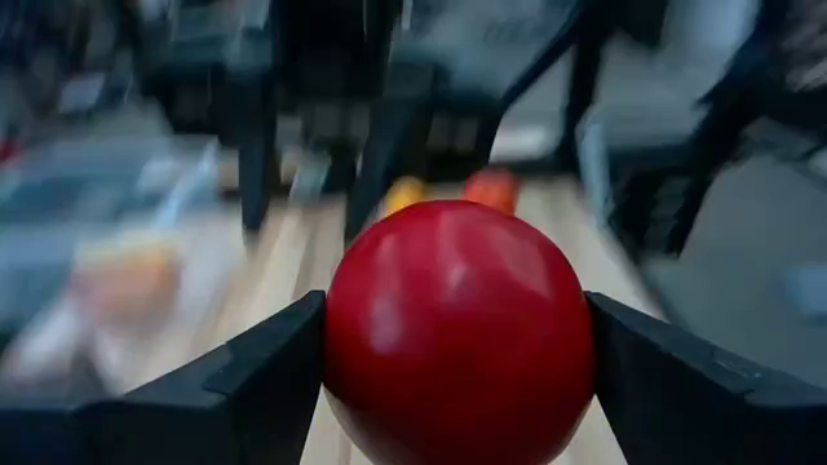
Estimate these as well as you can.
Distance, please: fingertips to the red fruit at (x=458, y=376). (in millimeters) Tell me briefly. Roughly 29 mm.
